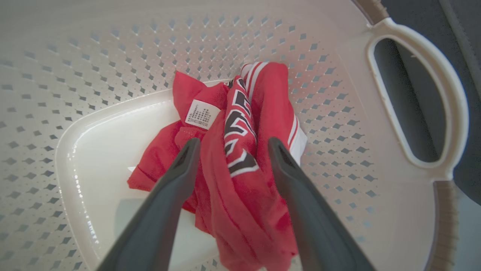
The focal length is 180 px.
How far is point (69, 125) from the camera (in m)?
0.172
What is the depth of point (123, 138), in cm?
20.4
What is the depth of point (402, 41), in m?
0.112
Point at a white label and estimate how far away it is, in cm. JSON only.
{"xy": [201, 115], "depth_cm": 18.2}
